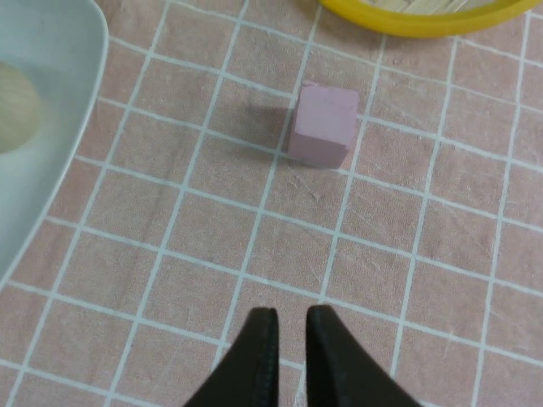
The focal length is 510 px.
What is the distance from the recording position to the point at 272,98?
1.083 feet

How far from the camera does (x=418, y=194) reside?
1.048ft

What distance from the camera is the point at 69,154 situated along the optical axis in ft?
0.934

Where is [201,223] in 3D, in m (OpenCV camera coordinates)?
(-0.041, 0.012, 0.301)

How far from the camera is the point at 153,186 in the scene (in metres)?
0.305

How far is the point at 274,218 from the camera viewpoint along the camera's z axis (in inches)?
12.05

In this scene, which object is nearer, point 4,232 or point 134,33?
point 4,232

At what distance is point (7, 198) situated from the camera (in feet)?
0.948

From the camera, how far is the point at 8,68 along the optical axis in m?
0.283

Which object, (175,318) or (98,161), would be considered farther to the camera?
(98,161)

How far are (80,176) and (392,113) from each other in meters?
0.198

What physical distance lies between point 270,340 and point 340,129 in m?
0.208

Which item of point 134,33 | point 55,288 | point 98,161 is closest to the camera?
point 55,288

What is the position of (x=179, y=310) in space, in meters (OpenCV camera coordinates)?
(-0.051, 0.059, 0.284)

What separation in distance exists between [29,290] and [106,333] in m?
0.049

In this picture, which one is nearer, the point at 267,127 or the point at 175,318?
the point at 175,318

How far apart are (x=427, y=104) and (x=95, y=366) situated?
10.08 inches

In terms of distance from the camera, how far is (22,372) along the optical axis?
266 millimetres

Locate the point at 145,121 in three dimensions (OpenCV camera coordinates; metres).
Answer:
(-0.078, -0.051, 0.318)

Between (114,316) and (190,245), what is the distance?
0.057 m

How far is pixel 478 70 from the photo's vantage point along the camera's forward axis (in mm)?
352

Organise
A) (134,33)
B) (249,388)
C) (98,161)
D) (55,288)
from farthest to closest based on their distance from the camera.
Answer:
(134,33)
(98,161)
(55,288)
(249,388)

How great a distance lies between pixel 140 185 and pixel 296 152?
0.312 feet
